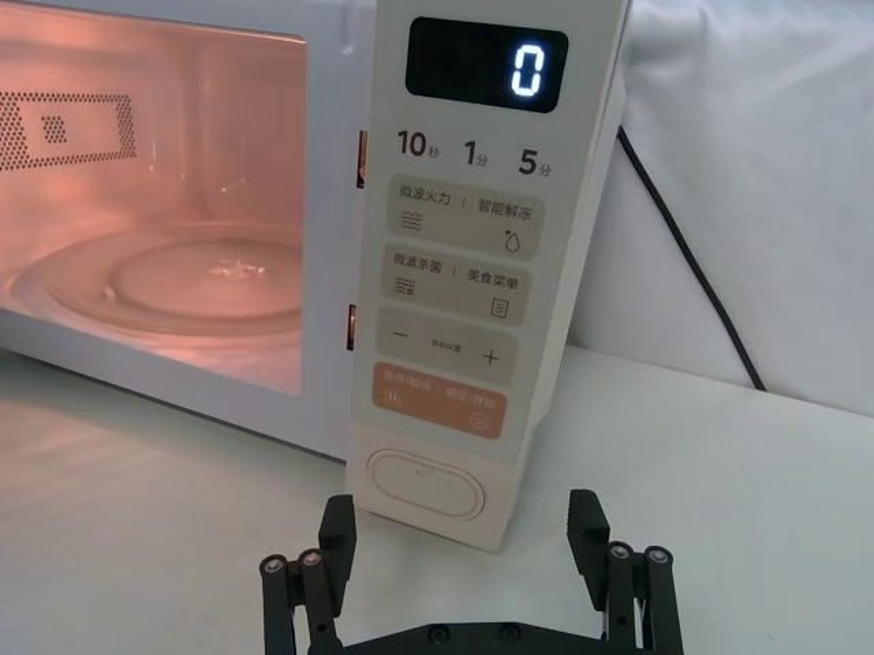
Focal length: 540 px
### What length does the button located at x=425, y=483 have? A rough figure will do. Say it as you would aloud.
six centimetres

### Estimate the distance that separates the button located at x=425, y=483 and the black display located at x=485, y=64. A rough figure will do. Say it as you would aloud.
seventeen centimetres

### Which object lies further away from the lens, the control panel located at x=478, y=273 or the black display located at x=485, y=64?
the control panel

